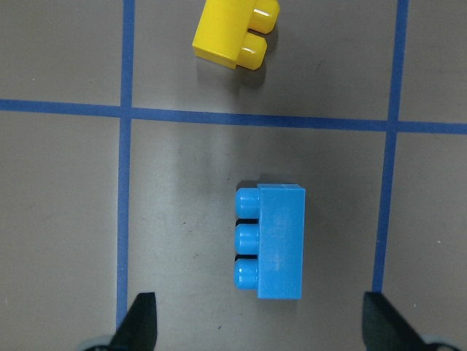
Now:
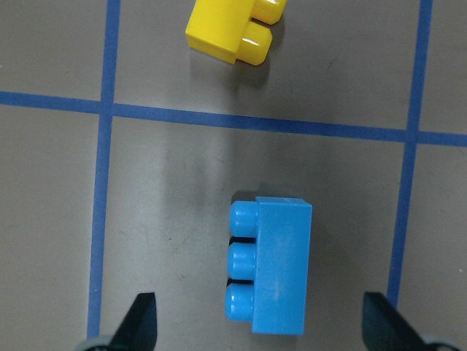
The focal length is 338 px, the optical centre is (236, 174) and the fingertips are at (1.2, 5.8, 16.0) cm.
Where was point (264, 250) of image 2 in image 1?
[265, 228]
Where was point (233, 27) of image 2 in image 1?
[233, 38]
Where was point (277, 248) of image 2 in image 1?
[276, 226]
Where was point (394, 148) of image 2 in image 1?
[377, 136]
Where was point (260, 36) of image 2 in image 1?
[257, 45]
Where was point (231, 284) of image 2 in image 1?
[239, 259]
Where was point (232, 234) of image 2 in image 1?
[238, 216]
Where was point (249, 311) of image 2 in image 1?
[255, 281]
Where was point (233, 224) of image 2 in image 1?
[239, 207]
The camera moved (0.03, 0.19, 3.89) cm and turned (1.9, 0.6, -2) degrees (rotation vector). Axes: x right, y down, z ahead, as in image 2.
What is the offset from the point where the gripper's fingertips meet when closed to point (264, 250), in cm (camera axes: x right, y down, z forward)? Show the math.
Same point in image 1: (265, 228)
Lens distortion: small, but there's too little parallax to triangulate reliably
Depth ~ 22.6 cm
Right of the camera = (x - centre x) * depth / focal length = (264 - 236) * 22.6 / 338 = 1.9 cm
Down from the camera = (y - centre y) * depth / focal length = (250 - 174) * 22.6 / 338 = 5.1 cm
Offset = (right, down, depth) - fingertips = (1.9, 5.1, 22.6) - (1.2, 5.8, 16.0) = (0.7, -0.7, 6.6) cm
Would the fingertips close on that exact spot? no
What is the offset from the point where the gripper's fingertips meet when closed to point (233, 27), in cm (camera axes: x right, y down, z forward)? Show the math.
Same point in image 1: (233, 38)
Lens distortion: small
Without the rotation = (233, 38) rotated by (-1.9, -0.6, 2) degrees = (234, 51)
Disparity in y = 51 - 27 = 24 px
Pixels from centre = 51 - 174 = -123 px
Depth = (focal length * move down - pixels from centre * move ahead) / disparity = (338 * 0.19 - (-123) * 3.89) / 24 = (64.22 - (-478.47)) / 24 = 542.69 / 24 = 22.6 cm
Right of the camera = (x - centre x) * depth / focal length = (233 - 236) * 22.6 / 338 = -0.2 cm
Down from the camera = (y - centre y) * depth / focal length = (27 - 174) * 22.6 / 338 = -9.8 cm
Offset = (right, down, depth) - fingertips = (-0.2, -9.8, 22.6) - (1.2, 5.8, 16.0) = (-1.4, -15.6, 6.6) cm
Would the fingertips close on that exact spot? no
